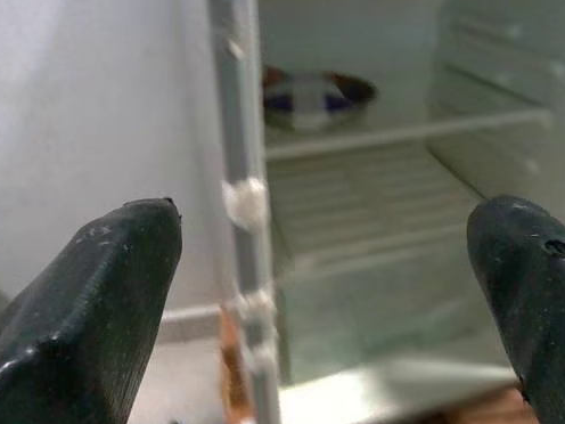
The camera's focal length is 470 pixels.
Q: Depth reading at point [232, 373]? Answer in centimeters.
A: 80.1 cm
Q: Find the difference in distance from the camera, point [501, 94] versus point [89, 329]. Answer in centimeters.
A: 55.0 cm
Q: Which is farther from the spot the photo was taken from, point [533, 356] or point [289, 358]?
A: Point [289, 358]
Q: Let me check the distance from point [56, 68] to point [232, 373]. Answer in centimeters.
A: 57.9 cm
